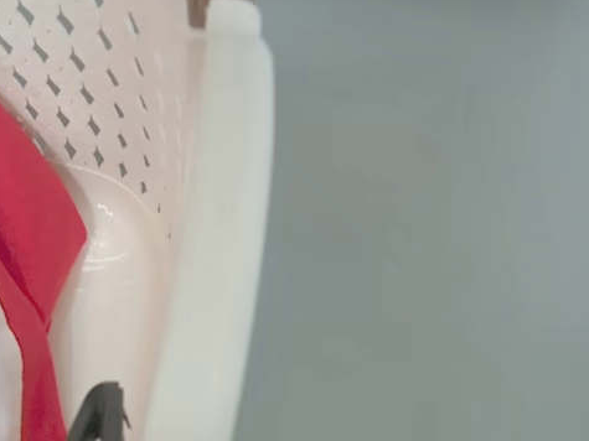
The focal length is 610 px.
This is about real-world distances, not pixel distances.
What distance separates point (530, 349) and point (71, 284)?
22.0 cm

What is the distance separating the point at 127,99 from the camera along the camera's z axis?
15.9 cm

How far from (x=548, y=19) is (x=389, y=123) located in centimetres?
9.4

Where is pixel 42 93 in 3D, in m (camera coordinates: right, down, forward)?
(-0.070, -0.037, 0.164)

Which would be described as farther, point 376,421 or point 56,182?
point 376,421

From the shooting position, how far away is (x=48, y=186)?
17.4 cm

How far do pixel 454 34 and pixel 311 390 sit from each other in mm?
195

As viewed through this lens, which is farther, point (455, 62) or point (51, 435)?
point (455, 62)

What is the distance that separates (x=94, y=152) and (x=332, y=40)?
0.643ft

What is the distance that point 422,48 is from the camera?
345mm

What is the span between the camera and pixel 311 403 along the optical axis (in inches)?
11.73

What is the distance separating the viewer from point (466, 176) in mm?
329

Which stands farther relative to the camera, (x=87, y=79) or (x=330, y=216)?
(x=330, y=216)

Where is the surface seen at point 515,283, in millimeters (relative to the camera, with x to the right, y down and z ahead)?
(101, 31, 317)

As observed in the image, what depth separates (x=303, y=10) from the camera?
345mm

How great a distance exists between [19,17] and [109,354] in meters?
0.100

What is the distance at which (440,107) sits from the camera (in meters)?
0.338

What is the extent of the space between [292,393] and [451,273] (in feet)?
0.314

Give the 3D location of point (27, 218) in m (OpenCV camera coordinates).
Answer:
(-0.076, -0.001, 0.165)

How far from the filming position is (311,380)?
0.301 m

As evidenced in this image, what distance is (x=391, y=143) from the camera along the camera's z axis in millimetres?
332
